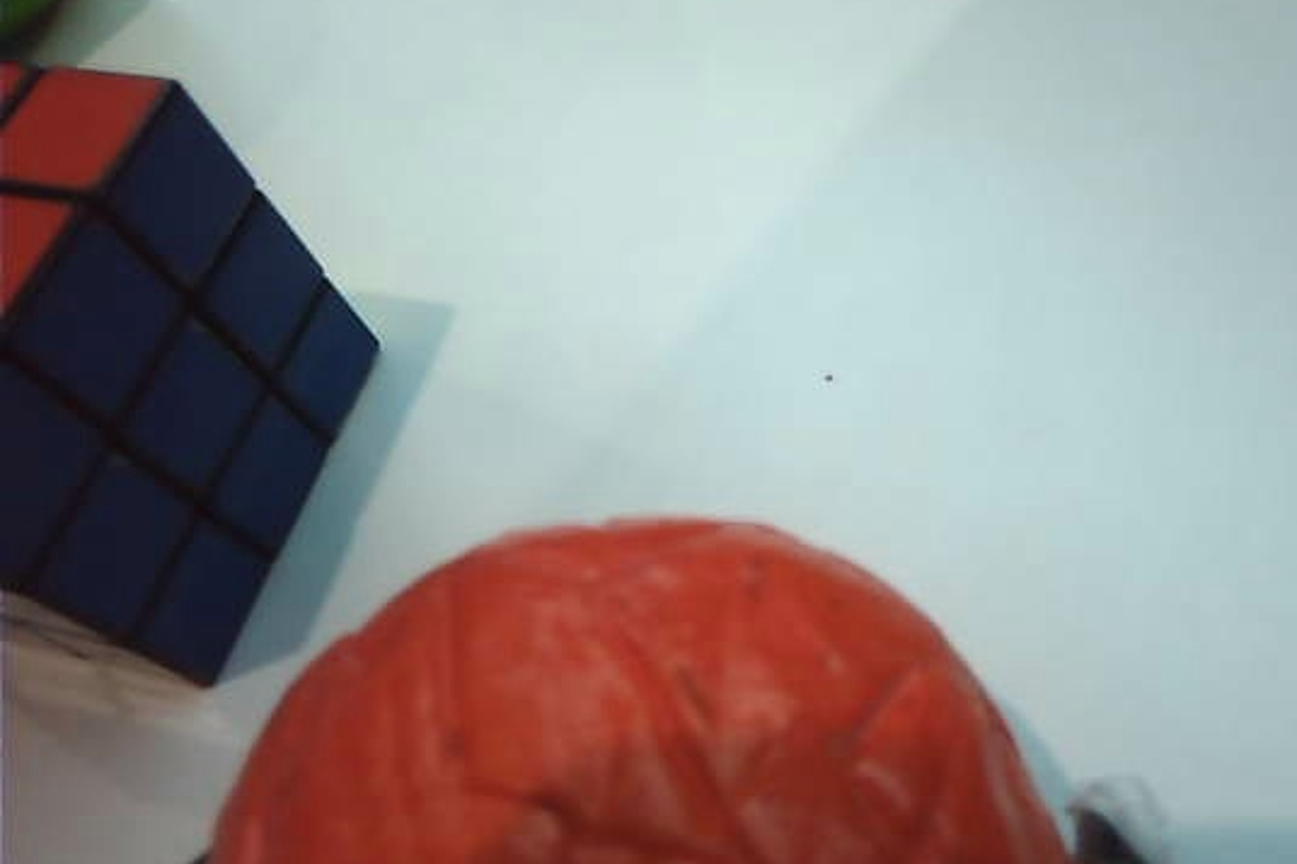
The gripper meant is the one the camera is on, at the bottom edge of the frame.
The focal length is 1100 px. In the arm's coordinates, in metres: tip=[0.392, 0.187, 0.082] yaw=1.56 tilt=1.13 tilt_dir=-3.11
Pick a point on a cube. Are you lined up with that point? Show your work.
Cube: at (185, 359)
Where the gripper would land if it went straight down: (685, 833)
Gap right in the image ≈ -0.067 m
Gap up in the image ≈ 0.055 m
Image right, in the arm's axes = (cos(yaw), sin(yaw)) = (cos(1.56), sin(1.56)) = (0.011, 1.000)
Image up, in the arm's axes = (-sin(yaw), cos(yaw)) = (-1.000, 0.011)
Move = gap right × image right + gap up × image up = -0.067 × (0.011, 1.000) + 0.055 × (-1.000, 0.011) = (-0.056, -0.066) m
Target = tip + move = (0.392, 0.187) + (-0.056, -0.066) = (0.336, 0.121) m
Length of the move = √((-0.056)² + (-0.066)²) = 0.087 m
Lined up (within 0.02 m)? 0.087 ≥ 0.02, so no
